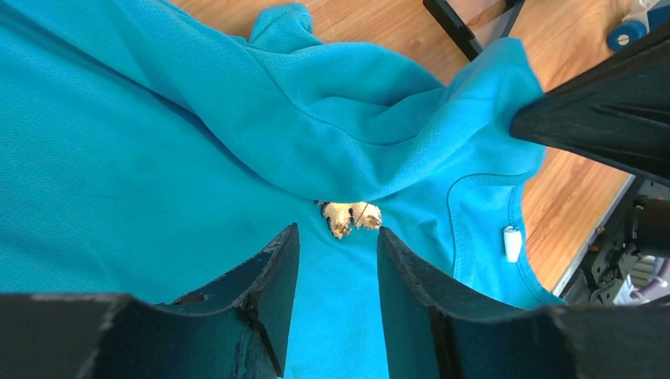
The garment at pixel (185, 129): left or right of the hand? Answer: left
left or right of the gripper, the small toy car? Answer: right
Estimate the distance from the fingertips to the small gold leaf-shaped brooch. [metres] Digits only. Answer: 0.041
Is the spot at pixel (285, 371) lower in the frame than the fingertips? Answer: yes
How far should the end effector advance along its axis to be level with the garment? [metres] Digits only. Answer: 0.040
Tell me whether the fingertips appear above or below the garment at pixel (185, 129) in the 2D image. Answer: below
